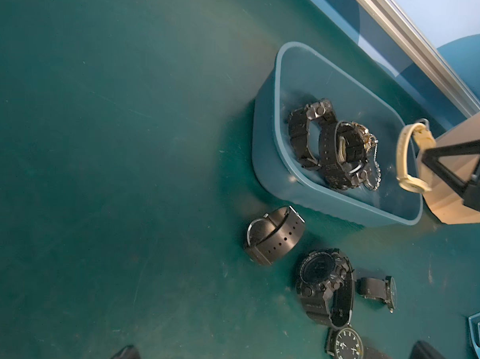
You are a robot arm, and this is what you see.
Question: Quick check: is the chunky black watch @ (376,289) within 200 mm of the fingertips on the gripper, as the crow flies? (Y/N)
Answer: N

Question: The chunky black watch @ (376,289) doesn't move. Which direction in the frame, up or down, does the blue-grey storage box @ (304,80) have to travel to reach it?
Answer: down

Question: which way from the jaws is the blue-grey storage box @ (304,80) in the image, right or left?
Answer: right

